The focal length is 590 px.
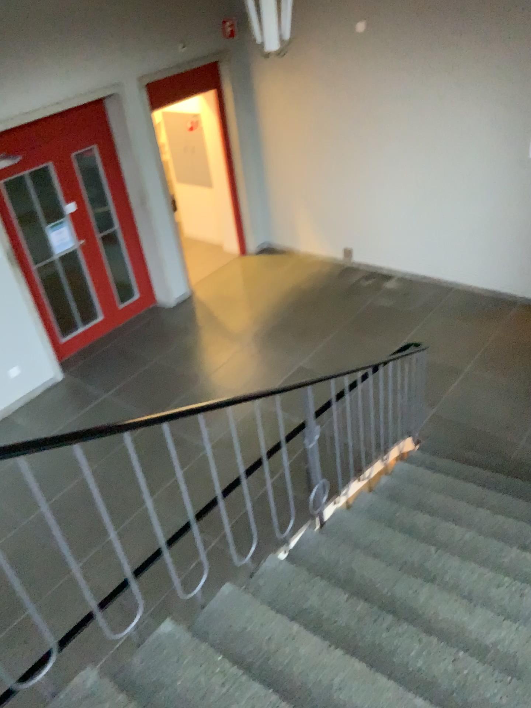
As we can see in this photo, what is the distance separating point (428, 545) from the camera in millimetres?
3021

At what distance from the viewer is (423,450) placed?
4.40 metres

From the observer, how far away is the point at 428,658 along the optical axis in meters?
2.16

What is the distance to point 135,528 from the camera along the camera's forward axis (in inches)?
164

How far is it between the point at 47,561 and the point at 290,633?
235 centimetres

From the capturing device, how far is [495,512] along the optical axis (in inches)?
137

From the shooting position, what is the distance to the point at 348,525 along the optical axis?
122 inches

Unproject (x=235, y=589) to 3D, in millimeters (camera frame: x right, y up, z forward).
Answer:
(-118, -979, 2391)

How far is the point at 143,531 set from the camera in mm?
4180

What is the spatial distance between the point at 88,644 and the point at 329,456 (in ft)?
6.76

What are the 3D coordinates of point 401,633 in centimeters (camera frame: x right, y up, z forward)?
(52, -110, 227)

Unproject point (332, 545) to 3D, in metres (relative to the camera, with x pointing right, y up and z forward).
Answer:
(0.33, -0.97, 2.90)

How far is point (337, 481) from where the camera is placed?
4.02m

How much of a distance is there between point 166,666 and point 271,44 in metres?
3.91

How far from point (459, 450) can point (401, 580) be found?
1987 mm

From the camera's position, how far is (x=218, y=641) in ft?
7.13
